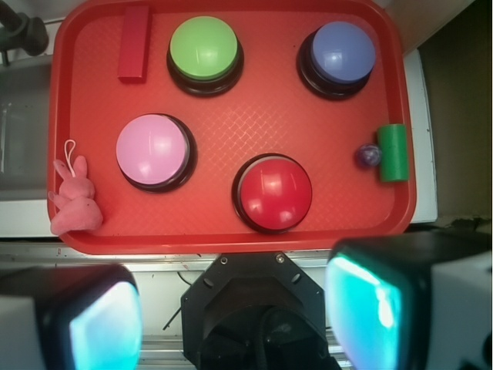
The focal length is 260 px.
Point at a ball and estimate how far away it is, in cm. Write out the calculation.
Pixel: (369, 156)
Edges: (355, 156), (380, 156)
Apparent span = 380 − 355 = 25 px
Physical span ≈ 2.6 cm
Depth = focal length × physical span / apparent span = 260 × 2.6 / 25 = 27.0 cm
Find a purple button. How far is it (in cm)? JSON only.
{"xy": [341, 48], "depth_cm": 26.4}
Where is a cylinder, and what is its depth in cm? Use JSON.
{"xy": [394, 153], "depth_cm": 26.6}
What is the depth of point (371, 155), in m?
0.268
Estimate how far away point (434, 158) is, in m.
0.304
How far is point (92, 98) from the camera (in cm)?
29.0
